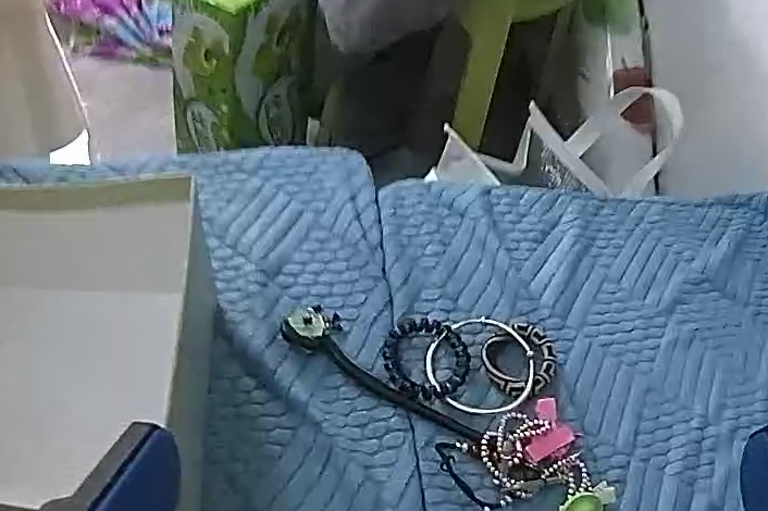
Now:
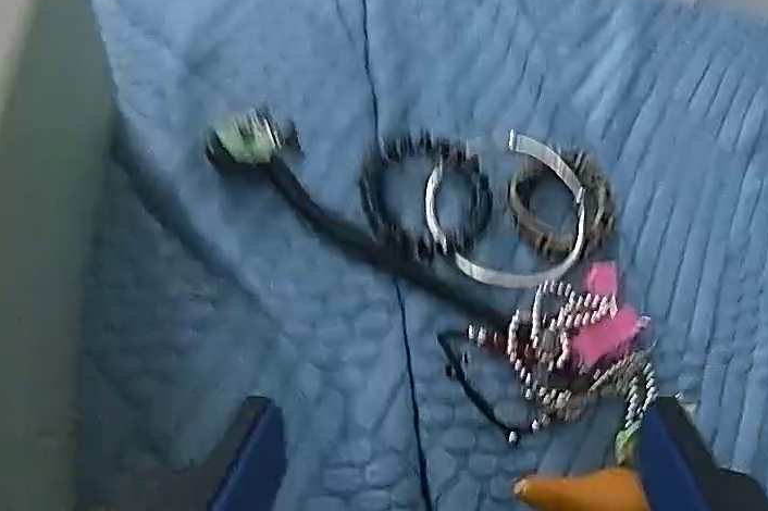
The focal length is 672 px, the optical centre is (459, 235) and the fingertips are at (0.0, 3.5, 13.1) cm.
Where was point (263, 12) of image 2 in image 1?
[311, 235]
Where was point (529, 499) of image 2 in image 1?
out of view
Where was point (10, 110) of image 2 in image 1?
[184, 318]
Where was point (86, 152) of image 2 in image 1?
[206, 334]
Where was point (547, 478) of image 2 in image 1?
out of view
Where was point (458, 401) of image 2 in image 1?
[450, 487]
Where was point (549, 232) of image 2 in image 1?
[509, 379]
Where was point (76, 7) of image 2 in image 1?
[200, 241]
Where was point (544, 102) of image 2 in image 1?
[508, 289]
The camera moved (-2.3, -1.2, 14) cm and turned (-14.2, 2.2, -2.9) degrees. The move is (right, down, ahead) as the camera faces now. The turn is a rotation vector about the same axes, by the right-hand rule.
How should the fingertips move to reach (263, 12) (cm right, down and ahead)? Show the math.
Same point in image 1: (311, 235)
Lens distortion: too large to triangulate
Depth ≈ 29.3 cm
Right of the camera ≈ -9.2 cm
Down from the camera ≈ -10.4 cm
Offset = (right, down, depth) - fingertips = (-9.2, -10.4, 29.3) - (0.0, 3.5, 13.1) = (-9.2, -13.9, 16.2) cm
Would closing now pinch that exact spot? no
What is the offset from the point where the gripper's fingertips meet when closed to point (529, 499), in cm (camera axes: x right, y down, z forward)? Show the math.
Same point in image 1: out of view, so can't triangulate
Depth ≈ 21.1 cm
Right of the camera ≈ 2.3 cm
Down from the camera ≈ 8.8 cm
Offset = (right, down, depth) - fingertips = (2.3, 8.8, 21.1) - (0.0, 3.5, 13.1) = (2.3, 5.3, 8.0) cm
Would closing now pinch that exact spot? no
